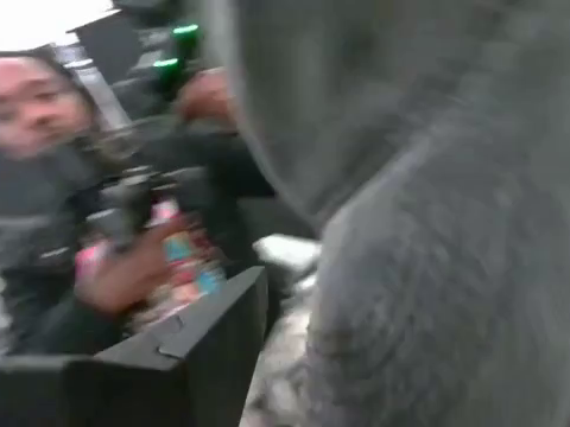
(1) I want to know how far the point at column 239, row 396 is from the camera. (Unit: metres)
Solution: 0.083
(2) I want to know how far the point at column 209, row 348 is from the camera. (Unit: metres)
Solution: 0.068
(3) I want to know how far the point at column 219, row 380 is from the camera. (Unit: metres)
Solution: 0.072
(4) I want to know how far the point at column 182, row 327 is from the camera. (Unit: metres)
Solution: 0.071
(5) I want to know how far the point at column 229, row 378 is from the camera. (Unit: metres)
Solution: 0.077
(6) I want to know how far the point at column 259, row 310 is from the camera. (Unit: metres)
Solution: 0.096
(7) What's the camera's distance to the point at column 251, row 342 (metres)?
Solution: 0.089
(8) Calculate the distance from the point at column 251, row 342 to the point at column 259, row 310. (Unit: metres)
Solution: 0.009
